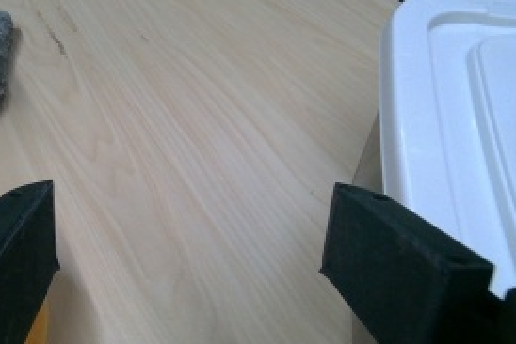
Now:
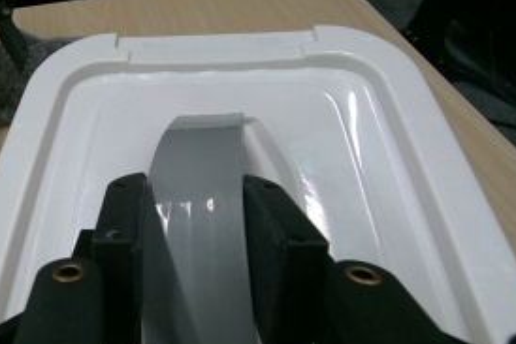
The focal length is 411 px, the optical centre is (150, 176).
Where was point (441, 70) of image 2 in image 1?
out of view
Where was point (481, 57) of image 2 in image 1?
out of view
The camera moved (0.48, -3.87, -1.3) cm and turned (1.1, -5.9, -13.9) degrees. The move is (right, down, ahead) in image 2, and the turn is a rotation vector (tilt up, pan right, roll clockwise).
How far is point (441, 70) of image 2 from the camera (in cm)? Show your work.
Same point in image 1: out of view, so can't triangulate
Estimated depth ~ 148.4 cm
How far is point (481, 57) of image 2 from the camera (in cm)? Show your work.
Same point in image 1: out of view, so can't triangulate
Estimated depth ~ 140.2 cm
